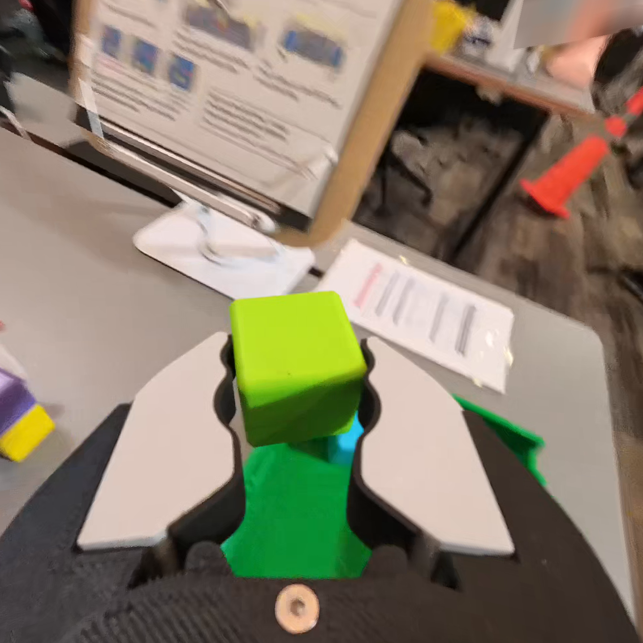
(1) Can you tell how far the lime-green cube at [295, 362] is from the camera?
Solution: 11.4 centimeters.
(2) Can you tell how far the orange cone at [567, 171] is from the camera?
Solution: 256.8 centimeters.
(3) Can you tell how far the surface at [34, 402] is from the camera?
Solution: 27.8 centimeters.
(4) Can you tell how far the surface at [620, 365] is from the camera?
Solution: 173.2 centimeters.
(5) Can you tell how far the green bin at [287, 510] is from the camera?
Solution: 31.3 centimeters.
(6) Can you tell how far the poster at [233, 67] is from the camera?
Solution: 34.4 centimeters.
